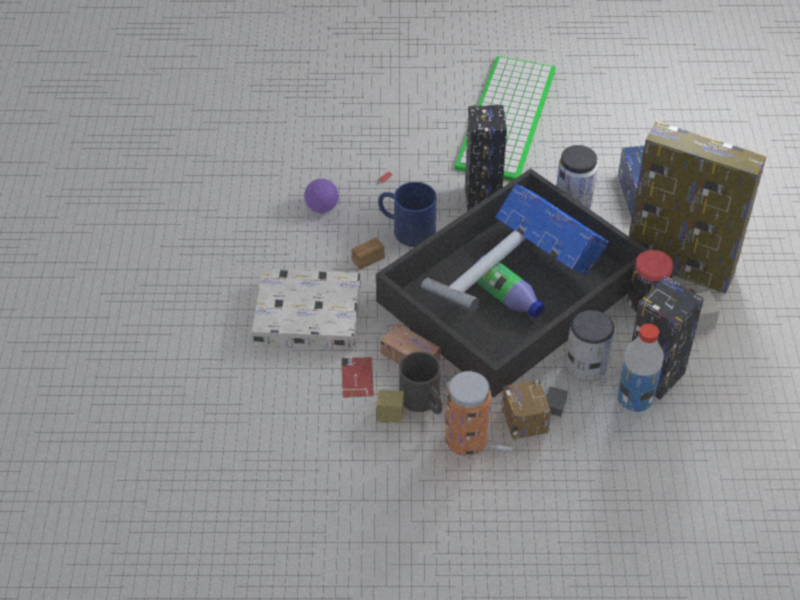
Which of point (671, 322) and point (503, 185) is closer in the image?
point (671, 322)

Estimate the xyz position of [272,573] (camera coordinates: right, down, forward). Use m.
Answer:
(-0.198, 0.424, 2.118)

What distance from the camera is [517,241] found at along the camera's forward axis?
2.49 metres

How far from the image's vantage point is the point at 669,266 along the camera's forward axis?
94.24 inches

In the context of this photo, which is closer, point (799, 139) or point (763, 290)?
point (763, 290)

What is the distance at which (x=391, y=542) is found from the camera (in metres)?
2.15

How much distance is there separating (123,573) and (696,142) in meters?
1.18

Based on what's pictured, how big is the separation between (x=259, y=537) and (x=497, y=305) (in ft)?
2.05

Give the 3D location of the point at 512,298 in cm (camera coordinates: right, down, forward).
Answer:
(20.0, -0.3, 242.9)

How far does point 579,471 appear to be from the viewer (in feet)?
7.35

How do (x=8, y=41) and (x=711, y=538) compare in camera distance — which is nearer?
(x=711, y=538)

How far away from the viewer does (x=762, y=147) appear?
275.4cm

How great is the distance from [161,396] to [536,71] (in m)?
1.10

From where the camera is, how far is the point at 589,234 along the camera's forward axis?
241.6 cm

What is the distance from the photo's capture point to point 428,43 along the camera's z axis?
2.98 metres

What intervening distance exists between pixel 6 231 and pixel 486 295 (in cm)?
92.4

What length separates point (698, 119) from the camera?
281.0 cm
